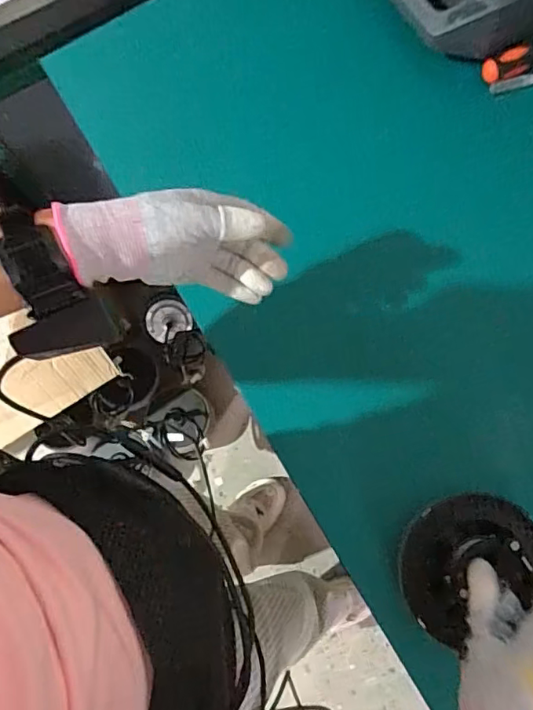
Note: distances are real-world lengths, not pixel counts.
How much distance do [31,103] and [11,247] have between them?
48.5cm

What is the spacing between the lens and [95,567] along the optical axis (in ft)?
1.077

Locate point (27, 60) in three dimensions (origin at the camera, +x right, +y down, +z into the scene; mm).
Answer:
(-293, -364, 728)

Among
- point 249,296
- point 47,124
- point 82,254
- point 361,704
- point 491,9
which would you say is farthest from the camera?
point 361,704

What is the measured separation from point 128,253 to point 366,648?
1073 millimetres

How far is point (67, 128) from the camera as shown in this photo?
2.564 feet

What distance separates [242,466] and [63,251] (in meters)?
0.943

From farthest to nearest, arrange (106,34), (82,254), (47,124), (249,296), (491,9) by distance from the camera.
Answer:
(47,124)
(106,34)
(491,9)
(249,296)
(82,254)

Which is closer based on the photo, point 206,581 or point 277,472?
point 206,581

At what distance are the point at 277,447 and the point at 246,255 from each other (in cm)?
18.7

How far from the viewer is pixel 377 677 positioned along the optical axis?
1087 millimetres

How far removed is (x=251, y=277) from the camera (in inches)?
16.94

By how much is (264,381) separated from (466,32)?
402 millimetres

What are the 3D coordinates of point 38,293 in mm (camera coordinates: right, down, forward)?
(-149, -38, 372)

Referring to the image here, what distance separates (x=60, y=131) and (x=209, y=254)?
484mm

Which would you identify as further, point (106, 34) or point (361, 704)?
point (361, 704)

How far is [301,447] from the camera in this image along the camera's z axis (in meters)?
0.504

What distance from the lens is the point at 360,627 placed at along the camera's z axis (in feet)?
3.637

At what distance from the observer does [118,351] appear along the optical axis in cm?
123.1

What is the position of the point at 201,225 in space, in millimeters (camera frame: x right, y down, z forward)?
(-42, -85, 373)

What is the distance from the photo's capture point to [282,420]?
0.507m

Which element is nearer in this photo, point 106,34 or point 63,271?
point 63,271

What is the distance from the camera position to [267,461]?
4.064ft
